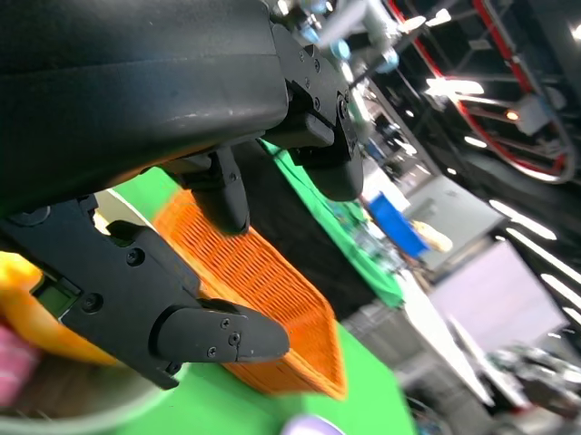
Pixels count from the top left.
Question: distance the point at 532,287 and the point at 304,261
Give it in meters. No need to be exact.
Answer: 3.76

Question: What depth does the camera see the point at 548,170 at? Give it in meters. No need to be exact.
Answer: 4.31

Question: what is the distance from camera to the point at 532,287 minus the distance to the point at 304,261
Give it in meters. No need to be exact.
Answer: 2.69

Question: how far away is the point at 189,62 from the camera in this shot
Give it in meters. No need to be exact.
Answer: 0.08

Question: What's the depth of the point at 170,412 in this frame? Give it in meters. No need to be exact.
Answer: 0.32

Question: Please report the distance between the lens and the point at 246,60. Give it in meters. No need to be exact.
Answer: 0.09

Question: is the point at 223,41 closer than 0.04 m to the camera
Return a boolean.
Answer: false

